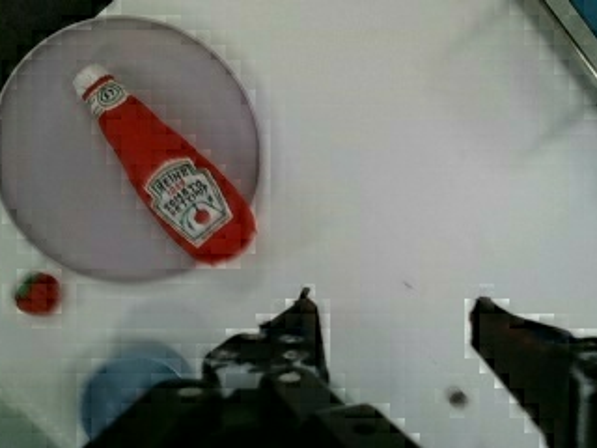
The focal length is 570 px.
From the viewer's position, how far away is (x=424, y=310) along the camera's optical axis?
21.99 inches

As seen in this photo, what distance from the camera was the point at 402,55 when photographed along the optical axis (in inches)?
22.01

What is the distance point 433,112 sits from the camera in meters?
0.561

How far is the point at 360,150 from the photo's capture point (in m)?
0.560

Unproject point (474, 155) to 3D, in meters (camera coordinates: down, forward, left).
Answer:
(-0.066, 0.562, -0.171)

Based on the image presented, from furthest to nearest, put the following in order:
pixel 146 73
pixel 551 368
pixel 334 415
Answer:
1. pixel 146 73
2. pixel 551 368
3. pixel 334 415

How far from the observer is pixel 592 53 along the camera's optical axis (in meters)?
0.554

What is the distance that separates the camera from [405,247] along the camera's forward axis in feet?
1.830

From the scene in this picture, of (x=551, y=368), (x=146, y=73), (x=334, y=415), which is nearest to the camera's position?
(x=334, y=415)

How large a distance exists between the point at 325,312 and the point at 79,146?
0.283 metres

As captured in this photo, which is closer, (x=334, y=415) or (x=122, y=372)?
(x=334, y=415)

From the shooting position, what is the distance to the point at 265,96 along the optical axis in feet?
1.828

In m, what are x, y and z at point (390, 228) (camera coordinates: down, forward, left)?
(0.005, 0.558, -0.089)

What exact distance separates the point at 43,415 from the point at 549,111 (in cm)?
57.6

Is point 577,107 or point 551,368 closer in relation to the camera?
point 551,368

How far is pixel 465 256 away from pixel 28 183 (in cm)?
42.3

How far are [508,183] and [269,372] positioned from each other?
50.2 cm

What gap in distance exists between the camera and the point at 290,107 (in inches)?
22.03

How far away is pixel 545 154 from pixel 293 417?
537mm

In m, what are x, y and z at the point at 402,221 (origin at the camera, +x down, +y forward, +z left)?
(-0.003, 0.558, -0.100)

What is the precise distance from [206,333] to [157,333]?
47 millimetres

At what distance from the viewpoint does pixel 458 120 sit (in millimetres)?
561

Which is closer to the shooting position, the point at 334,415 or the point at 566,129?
the point at 334,415
